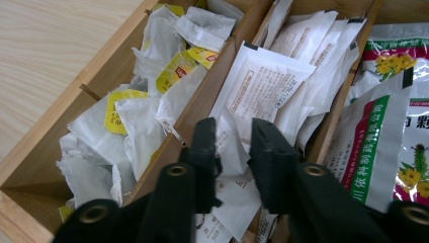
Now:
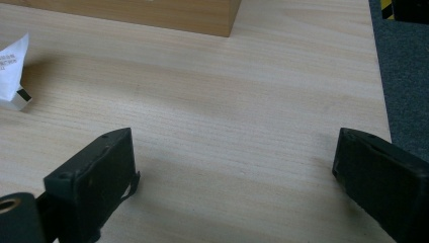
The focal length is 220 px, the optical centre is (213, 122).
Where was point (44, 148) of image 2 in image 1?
out of view
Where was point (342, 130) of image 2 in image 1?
on the gripper
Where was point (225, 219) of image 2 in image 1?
out of view
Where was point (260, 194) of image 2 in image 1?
out of view
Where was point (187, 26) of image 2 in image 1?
out of view
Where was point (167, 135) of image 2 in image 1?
out of view
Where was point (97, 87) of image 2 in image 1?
out of view
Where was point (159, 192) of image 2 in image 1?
out of view
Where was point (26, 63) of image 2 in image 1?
out of view
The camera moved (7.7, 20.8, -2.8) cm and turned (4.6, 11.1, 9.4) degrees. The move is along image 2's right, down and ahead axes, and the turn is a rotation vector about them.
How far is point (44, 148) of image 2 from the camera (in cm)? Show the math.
In image 1: out of view, so can't triangulate
Depth by eye ~ 11.0 cm
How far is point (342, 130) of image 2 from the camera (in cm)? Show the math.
In image 1: it moves with the camera, so can't triangulate
Depth by eye ~ 8.4 cm
